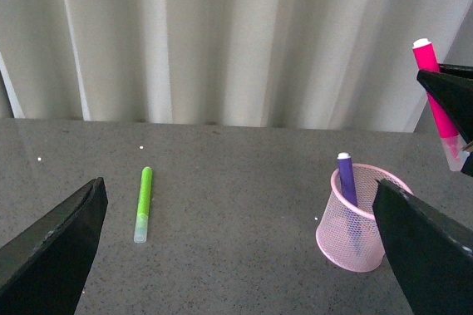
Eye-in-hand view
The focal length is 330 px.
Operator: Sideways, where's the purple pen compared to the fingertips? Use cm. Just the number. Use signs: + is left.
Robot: -15.0
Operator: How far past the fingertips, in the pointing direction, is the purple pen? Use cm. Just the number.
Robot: 23.1
